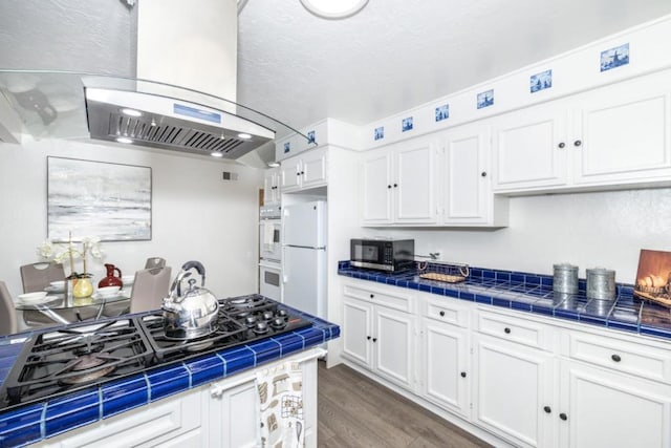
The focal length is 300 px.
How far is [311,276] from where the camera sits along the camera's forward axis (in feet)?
9.62

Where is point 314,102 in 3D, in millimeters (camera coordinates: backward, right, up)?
(-2502, -182, 1028)

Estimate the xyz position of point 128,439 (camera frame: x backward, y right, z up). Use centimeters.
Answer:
(-87, -61, -63)

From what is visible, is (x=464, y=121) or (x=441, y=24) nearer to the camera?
(x=441, y=24)

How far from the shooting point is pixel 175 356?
1.00 meters

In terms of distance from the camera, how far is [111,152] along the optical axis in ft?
11.2

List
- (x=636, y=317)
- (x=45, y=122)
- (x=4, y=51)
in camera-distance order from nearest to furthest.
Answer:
(x=636, y=317), (x=4, y=51), (x=45, y=122)

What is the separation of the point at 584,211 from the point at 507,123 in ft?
2.56

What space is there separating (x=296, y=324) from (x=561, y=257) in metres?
1.91

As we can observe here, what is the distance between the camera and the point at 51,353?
1014mm

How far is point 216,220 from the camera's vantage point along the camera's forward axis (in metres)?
4.14

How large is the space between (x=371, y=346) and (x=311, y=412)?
133 cm

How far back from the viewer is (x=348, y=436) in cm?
191

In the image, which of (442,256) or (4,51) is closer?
(4,51)

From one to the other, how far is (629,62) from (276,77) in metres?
2.06

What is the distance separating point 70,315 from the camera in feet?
7.38

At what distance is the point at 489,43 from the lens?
1688mm

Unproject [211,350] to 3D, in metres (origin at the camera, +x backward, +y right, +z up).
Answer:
(-1.05, -0.44, -0.45)

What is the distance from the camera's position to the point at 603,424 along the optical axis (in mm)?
1431

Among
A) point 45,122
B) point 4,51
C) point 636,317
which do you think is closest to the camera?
point 636,317

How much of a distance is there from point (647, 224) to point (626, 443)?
47.4 inches

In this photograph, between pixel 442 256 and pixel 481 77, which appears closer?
pixel 481 77

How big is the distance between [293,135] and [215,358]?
270 centimetres
